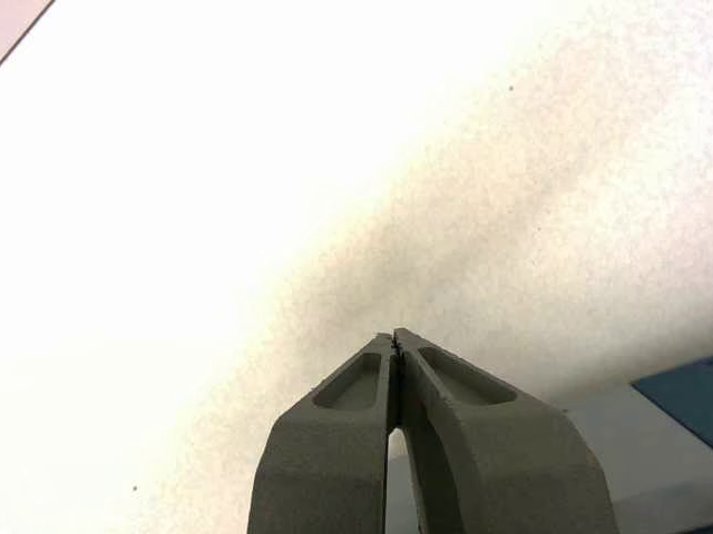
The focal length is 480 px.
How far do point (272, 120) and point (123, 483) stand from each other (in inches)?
7.45

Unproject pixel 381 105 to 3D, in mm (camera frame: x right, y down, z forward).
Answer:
(11, -69, 205)

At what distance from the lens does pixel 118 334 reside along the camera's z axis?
0.769 ft

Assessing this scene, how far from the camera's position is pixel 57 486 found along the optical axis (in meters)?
0.24

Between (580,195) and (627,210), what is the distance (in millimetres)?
18

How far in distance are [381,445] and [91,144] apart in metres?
0.23

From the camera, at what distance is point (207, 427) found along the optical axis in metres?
0.23

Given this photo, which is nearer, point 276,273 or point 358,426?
point 358,426

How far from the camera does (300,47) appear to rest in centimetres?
21.2

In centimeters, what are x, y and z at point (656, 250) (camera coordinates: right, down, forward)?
(11.5, -0.6, 18.2)

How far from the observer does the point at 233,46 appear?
0.719 feet

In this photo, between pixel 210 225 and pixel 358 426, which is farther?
pixel 210 225

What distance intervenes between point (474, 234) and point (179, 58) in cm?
15.8

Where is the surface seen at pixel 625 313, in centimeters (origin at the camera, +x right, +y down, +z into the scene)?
(10.4, 1.8, 18.5)

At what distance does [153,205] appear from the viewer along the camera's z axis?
0.752 ft

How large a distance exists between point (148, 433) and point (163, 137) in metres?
0.14

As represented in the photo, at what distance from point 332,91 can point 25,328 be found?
19.6cm

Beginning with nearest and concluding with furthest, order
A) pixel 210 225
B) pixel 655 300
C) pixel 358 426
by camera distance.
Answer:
pixel 358 426 < pixel 655 300 < pixel 210 225

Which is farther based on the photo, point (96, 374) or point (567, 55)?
point (96, 374)

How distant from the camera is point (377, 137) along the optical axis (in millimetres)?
206

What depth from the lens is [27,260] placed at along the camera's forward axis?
0.805ft

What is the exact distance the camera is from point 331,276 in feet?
0.69

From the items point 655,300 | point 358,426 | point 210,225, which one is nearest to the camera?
point 358,426
